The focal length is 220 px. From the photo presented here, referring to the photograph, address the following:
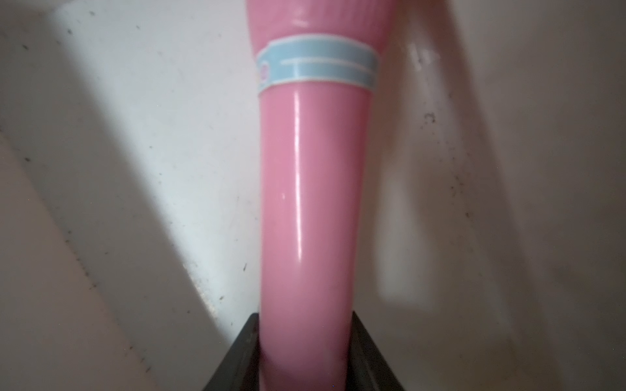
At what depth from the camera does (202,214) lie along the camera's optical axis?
0.092 meters

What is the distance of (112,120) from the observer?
0.083 meters

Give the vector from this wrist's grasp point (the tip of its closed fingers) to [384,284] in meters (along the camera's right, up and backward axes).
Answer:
(0.035, 0.011, -0.013)

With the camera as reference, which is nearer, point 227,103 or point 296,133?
point 296,133

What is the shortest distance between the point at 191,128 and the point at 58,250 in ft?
0.217

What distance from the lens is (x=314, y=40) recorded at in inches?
2.18

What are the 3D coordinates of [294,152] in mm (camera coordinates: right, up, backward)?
(-3, 12, -61)

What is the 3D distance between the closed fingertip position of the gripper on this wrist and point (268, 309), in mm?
34

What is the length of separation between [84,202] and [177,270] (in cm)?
4.3

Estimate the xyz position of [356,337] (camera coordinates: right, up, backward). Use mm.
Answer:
(18, -46, -77)

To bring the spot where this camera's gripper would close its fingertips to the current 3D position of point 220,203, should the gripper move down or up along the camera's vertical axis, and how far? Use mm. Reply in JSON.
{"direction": "up", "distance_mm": 49}

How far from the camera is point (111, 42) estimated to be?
0.263 feet

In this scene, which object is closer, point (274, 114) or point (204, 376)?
point (274, 114)

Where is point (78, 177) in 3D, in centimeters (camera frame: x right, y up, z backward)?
(-8.7, 0.8, -8.4)

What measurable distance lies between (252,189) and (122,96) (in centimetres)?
5.8

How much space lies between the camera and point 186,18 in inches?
3.24

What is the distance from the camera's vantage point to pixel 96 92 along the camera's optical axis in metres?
0.082

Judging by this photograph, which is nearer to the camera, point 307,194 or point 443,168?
point 307,194

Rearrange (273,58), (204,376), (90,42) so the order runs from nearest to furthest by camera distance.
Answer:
1. (273,58)
2. (90,42)
3. (204,376)

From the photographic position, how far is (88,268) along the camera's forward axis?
0.089m

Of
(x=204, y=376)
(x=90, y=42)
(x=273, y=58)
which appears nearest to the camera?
(x=273, y=58)

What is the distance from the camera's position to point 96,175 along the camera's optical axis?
85 millimetres

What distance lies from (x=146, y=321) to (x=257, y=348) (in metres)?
0.055

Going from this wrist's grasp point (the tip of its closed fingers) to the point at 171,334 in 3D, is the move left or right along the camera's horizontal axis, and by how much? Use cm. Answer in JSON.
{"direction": "left", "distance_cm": 6.3}

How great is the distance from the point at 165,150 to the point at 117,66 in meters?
0.032

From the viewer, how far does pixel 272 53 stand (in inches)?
2.34

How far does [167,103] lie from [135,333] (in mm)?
91
